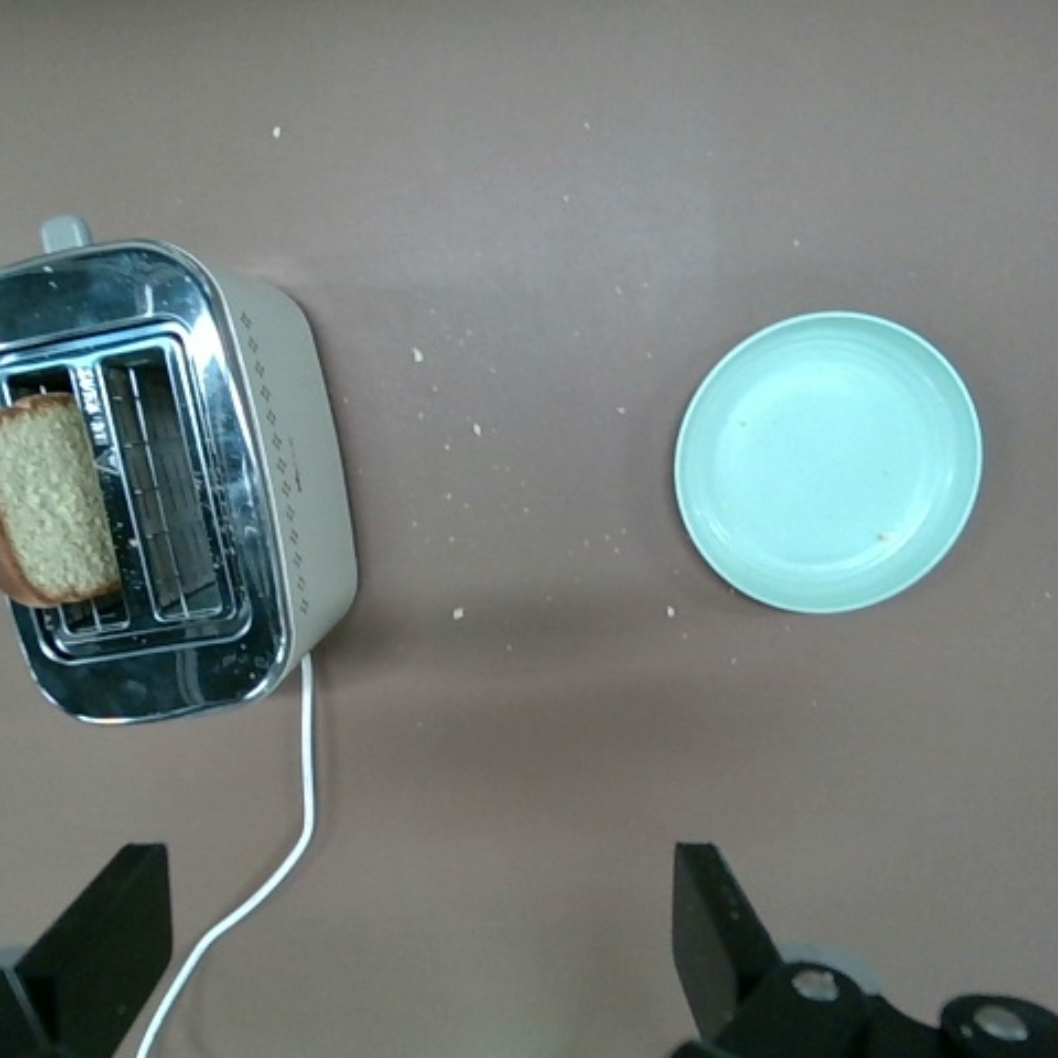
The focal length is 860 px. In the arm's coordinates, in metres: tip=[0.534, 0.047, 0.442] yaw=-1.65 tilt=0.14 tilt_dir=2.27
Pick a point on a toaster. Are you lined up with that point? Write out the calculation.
Toaster: at (195, 380)
Going straight down, the gripper lands at: (526, 509)
Error right in the image ≈ -0.158 m
Error up in the image ≈ 0.093 m
Image right, in the arm's axes = (cos(yaw), sin(yaw)) = (cos(-1.65), sin(-1.65)) = (-0.079, -0.997)
Image up, in the arm's axes = (-sin(yaw), cos(yaw)) = (0.997, -0.079)
Move = error right × image right + error up × image up = -0.158 × (-0.079, -0.997) + 0.093 × (0.997, -0.079) = (0.105, 0.150) m
New position = tip + move = (0.534, 0.047) + (0.105, 0.150) = (0.639, 0.197) m
Length of the move = √(0.105² + 0.150²) = 0.183 m
Lined up (within 0.02 m)? 0.183 ≥ 0.02, so no
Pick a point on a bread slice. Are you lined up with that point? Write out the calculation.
Bread slice: at (27, 479)
Going straight down, the gripper lands at: (526, 509)
Error right in the image ≈ -0.234 m
Error up in the image ≈ 0.047 m
Image right, in the arm's axes = (cos(yaw), sin(yaw)) = (cos(-1.65), sin(-1.65)) = (-0.079, -0.997)
Image up, in the arm's axes = (-sin(yaw), cos(yaw)) = (0.997, -0.079)
Move = error right × image right + error up × image up = -0.234 × (-0.079, -0.997) + 0.047 × (0.997, -0.079) = (0.065, 0.230) m
New position = tip + move = (0.534, 0.047) + (0.065, 0.230) = (0.599, 0.277) m
Length of the move = √(0.065² + 0.230²) = 0.239 m
Lined up (within 0.02 m)? 0.239 ≥ 0.02, so no
